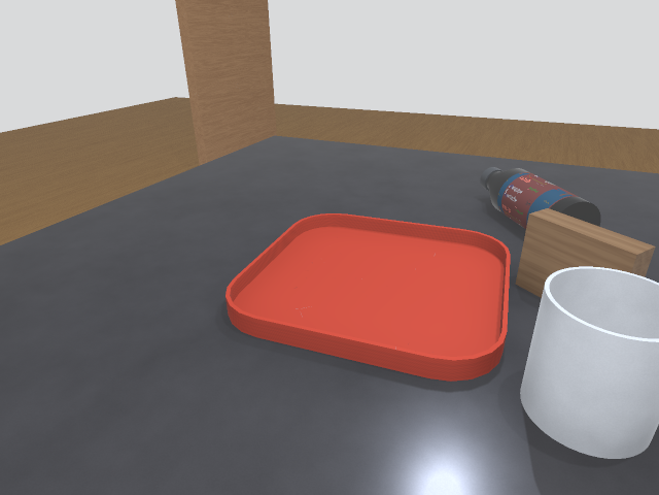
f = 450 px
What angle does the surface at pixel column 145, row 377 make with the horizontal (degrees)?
0°
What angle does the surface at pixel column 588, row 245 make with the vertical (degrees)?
0°
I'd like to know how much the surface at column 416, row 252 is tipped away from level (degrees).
0°
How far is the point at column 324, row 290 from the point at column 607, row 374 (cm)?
23 centimetres
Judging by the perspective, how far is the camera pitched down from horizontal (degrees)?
27°
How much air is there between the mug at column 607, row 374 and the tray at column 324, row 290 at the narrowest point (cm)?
2 centimetres
